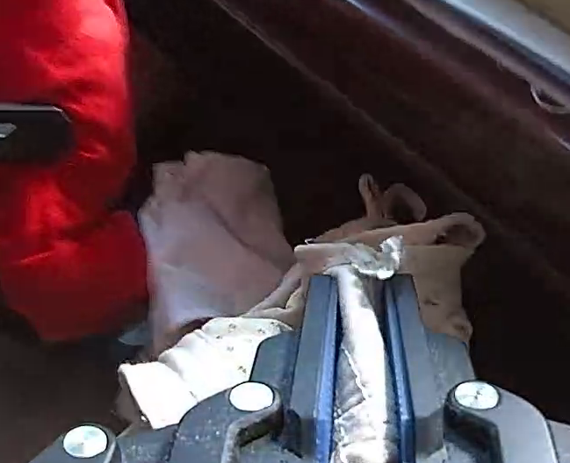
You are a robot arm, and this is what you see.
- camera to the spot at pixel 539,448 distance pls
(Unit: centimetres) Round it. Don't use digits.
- seven centimetres
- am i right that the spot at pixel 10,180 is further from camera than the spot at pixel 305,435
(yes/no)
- yes
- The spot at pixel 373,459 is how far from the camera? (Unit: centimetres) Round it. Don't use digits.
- nine centimetres
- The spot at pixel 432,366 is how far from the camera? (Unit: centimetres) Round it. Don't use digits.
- ten centimetres
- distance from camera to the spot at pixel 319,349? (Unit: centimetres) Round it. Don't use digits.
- ten centimetres
